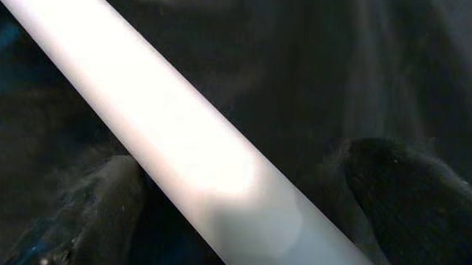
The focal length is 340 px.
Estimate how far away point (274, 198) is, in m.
0.09
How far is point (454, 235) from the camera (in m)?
0.06
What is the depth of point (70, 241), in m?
0.06
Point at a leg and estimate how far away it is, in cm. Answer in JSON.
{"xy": [199, 166], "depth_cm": 8.9}
